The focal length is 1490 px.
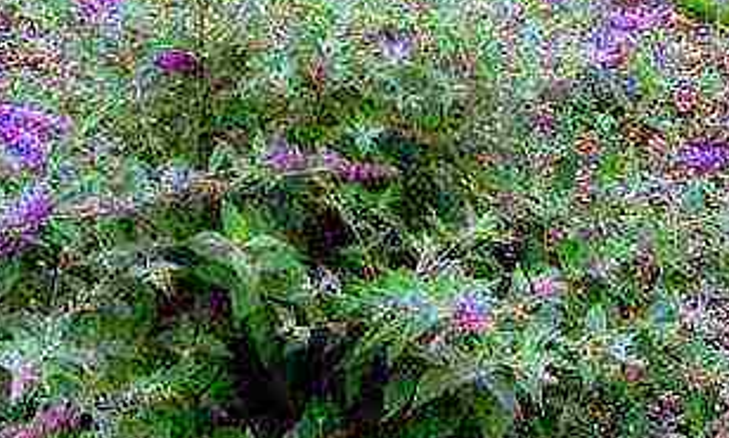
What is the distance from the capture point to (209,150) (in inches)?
114

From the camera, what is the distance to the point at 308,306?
259cm

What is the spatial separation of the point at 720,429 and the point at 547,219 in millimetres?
843

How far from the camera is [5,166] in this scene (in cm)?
289

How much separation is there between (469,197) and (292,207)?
397 mm

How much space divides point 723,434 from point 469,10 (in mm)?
1185

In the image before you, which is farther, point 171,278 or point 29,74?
point 29,74

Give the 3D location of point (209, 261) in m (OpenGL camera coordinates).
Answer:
(-0.28, -0.08, -2.70)

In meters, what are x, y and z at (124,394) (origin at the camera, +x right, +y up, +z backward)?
(-0.40, -0.29, -2.48)

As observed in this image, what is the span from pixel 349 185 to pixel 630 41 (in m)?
0.81

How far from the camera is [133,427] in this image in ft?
8.44

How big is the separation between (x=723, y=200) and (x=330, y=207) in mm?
838

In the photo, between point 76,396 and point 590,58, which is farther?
point 590,58

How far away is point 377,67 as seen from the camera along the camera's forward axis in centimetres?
276

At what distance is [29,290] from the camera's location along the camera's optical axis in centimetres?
282

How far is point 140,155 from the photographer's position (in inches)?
113

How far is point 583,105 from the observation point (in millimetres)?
3328

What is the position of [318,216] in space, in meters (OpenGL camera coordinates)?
(-0.09, 0.00, -2.91)

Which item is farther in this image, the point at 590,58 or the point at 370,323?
the point at 590,58

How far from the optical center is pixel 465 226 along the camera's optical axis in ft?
9.53

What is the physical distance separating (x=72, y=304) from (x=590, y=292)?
3.29ft
